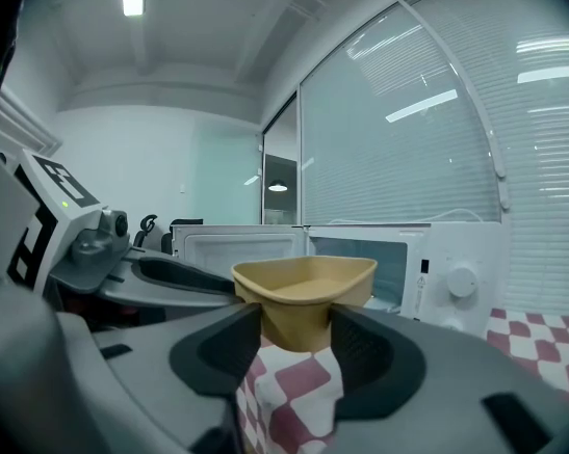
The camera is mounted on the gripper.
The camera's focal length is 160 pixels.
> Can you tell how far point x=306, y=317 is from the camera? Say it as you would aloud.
Ten centimetres
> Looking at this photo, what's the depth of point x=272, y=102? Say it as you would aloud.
One hundred sixty-nine centimetres
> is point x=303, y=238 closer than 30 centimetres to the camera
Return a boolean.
False
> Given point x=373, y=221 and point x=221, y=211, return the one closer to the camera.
Point x=373, y=221
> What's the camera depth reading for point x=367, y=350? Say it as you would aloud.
Six centimetres
